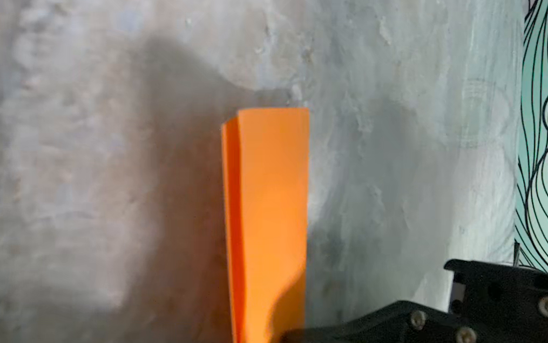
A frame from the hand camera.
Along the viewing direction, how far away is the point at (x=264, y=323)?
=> Roughly 10.3 centimeters
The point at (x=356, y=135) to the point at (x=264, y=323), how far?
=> Roughly 8.3 centimeters
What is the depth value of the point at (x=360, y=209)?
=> Roughly 16.2 centimeters
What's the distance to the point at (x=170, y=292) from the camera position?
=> Roughly 8.5 centimeters
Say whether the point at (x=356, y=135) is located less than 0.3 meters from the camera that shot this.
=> Yes
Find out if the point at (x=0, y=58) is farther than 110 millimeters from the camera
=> No
